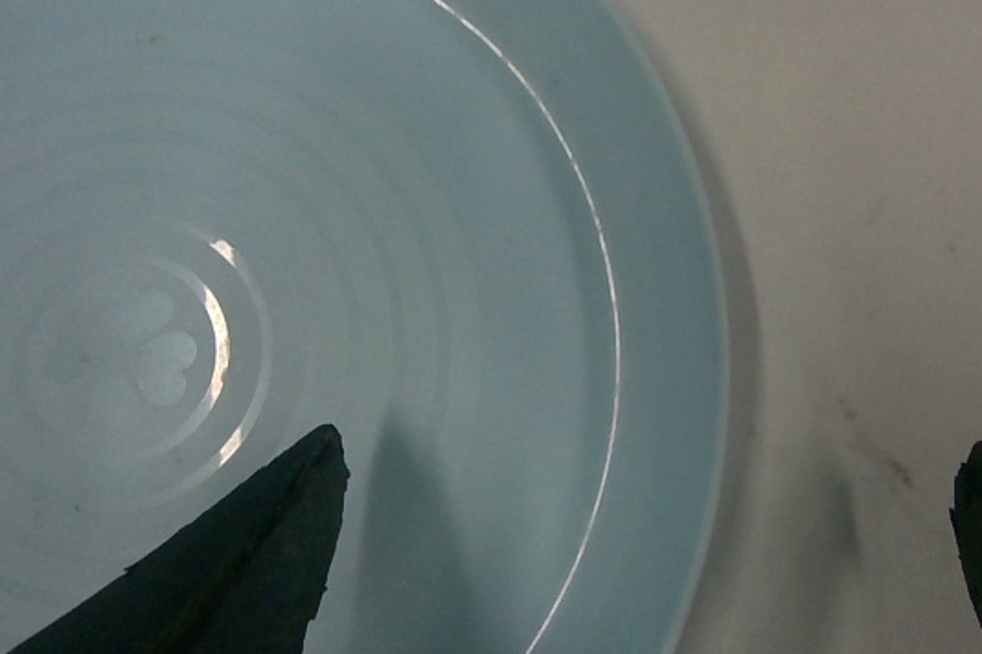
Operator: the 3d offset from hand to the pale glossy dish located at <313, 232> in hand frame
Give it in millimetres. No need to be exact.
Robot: Left: 53 millimetres; up: 18 millimetres; forward: 31 millimetres
